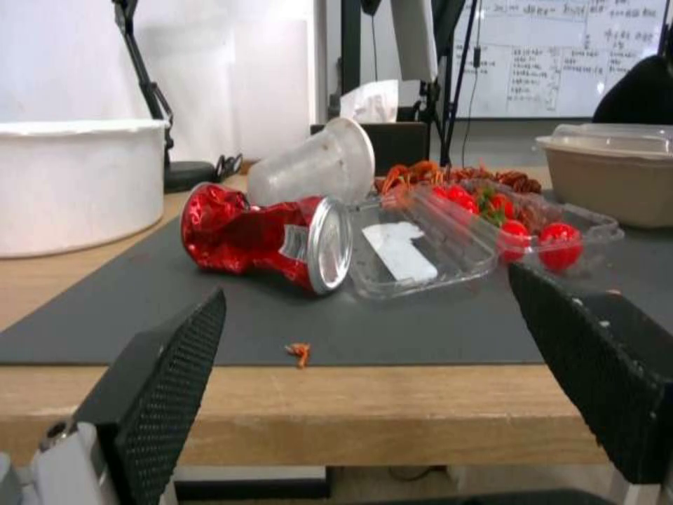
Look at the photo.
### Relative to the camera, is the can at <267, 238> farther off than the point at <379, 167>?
Nope.

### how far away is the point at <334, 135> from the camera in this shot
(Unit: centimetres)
Its depth is about 41.0 cm.

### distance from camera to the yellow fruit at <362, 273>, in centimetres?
No yellow fruit in view, so I can't say.

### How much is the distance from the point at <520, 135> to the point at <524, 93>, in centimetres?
Close to 28.3 cm.

